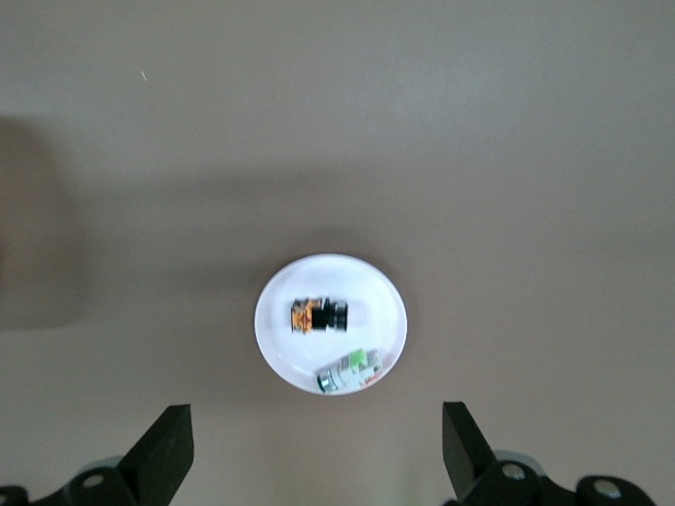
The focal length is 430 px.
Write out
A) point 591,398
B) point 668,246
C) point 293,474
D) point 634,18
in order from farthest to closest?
1. point 293,474
2. point 591,398
3. point 668,246
4. point 634,18

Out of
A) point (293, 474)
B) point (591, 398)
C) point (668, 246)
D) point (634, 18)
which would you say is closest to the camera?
point (634, 18)

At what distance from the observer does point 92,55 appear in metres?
0.455

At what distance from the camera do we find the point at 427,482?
0.593m

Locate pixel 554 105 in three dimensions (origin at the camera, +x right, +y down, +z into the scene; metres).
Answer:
(0.234, -0.159, 0.451)

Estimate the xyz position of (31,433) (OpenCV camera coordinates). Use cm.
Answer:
(-42.7, 25.1, 59.2)

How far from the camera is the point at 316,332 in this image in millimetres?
530

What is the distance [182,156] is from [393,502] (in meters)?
0.548

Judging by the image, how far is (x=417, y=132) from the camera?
1.524 ft

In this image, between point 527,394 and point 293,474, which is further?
point 293,474

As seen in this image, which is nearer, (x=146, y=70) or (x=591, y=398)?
(x=146, y=70)

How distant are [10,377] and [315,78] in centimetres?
55.5

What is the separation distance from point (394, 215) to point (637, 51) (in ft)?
0.992

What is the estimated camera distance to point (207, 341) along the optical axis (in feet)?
1.787

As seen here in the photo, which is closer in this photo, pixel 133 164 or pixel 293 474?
pixel 133 164

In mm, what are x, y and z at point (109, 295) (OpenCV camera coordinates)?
(-285, 54, 532)

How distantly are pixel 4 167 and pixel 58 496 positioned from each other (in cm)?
52.6

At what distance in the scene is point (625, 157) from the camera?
0.463m

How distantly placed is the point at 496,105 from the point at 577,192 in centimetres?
13.8

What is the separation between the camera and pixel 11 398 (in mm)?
578

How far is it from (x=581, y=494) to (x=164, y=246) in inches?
19.59

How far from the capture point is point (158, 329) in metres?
0.542

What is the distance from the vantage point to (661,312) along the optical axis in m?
0.511
